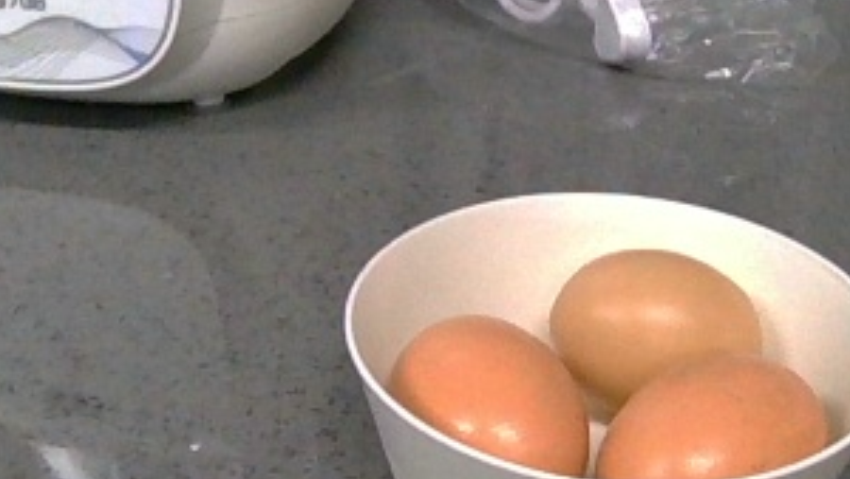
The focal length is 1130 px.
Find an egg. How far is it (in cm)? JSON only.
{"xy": [474, 375], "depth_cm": 24.0}
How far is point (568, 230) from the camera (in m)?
0.298
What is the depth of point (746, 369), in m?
0.242
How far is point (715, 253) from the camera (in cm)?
28.7
